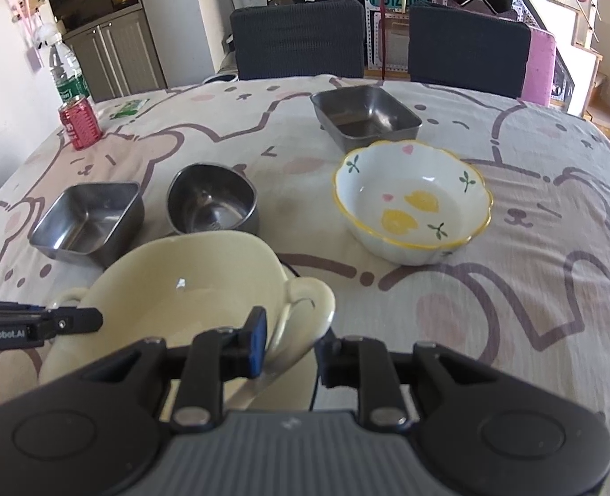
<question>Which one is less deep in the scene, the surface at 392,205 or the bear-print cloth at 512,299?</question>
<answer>Comparing the surface at 392,205 and the bear-print cloth at 512,299, the smaller distance from the camera belongs to the bear-print cloth at 512,299.</answer>
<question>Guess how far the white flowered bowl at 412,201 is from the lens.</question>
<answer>The camera depth at the white flowered bowl at 412,201 is 34.3 cm.</answer>
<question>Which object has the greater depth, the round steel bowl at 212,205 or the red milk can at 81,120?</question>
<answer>Comparing the red milk can at 81,120 and the round steel bowl at 212,205, the more distant object is the red milk can.</answer>
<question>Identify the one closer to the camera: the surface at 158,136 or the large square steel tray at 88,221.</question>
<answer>Between the surface at 158,136 and the large square steel tray at 88,221, the one more in the foreground is the large square steel tray at 88,221.</answer>
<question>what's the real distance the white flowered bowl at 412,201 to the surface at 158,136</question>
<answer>A straight line from the white flowered bowl at 412,201 to the surface at 158,136 would be 42.3 cm long.</answer>
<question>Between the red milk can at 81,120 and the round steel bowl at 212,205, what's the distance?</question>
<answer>The Euclidean distance from the red milk can at 81,120 to the round steel bowl at 212,205 measures 39.9 cm.</answer>
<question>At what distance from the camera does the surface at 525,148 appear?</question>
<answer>The camera is separated from the surface at 525,148 by 41.3 cm.</answer>
